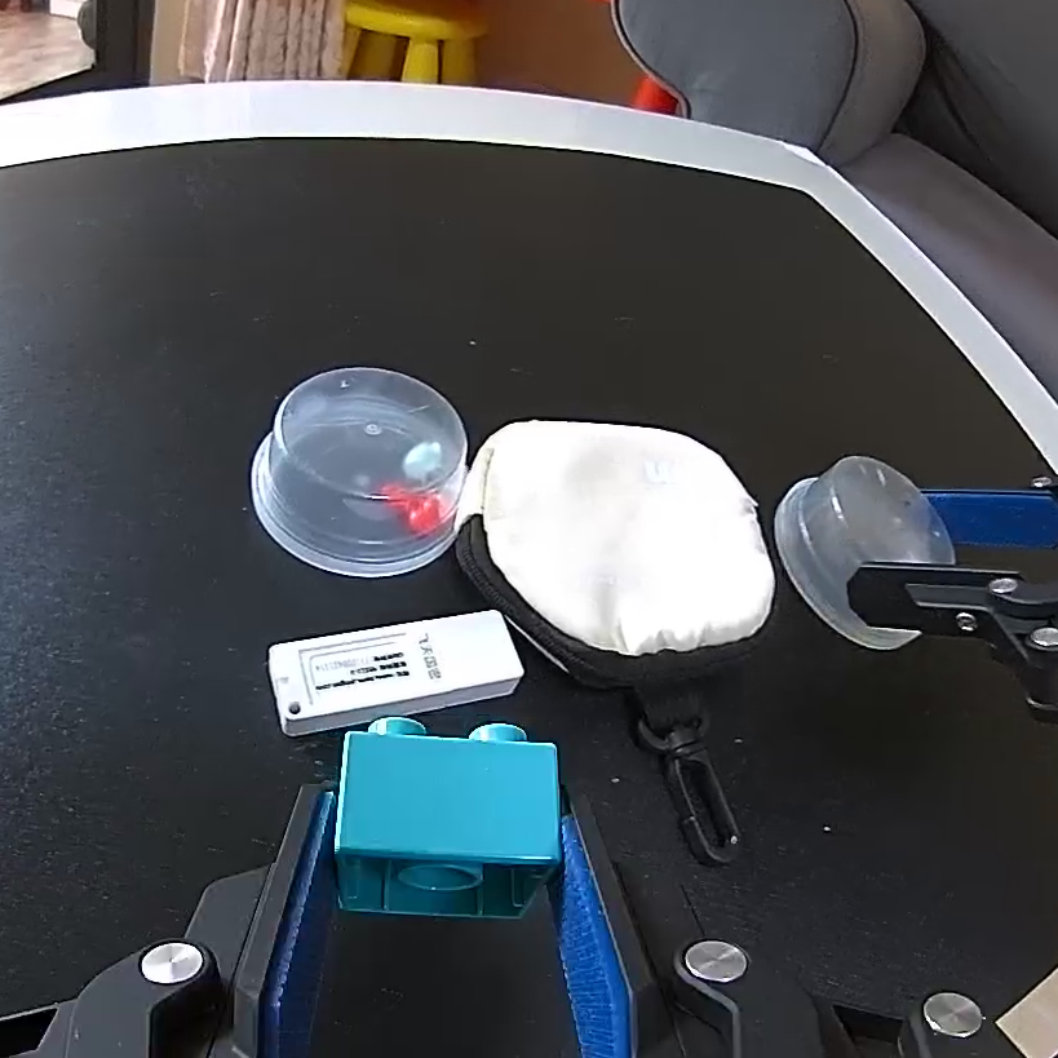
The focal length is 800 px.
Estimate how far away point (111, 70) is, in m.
1.097
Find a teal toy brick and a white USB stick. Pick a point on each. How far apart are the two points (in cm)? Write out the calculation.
Teal toy brick: pixel (450, 824), depth ~ 10.6 cm
White USB stick: pixel (357, 678), depth ~ 17.6 cm
Gap across the image ~ 2.5 cm
Depth gap = 17.6 - 10.6 = 7.0 cm
Total distance = sqrt(gap across the image**2 + depth gap**2) = sqrt(2.5**2 + 7.0**2) = 7.4 cm
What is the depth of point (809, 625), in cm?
22.4
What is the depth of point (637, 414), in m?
0.261
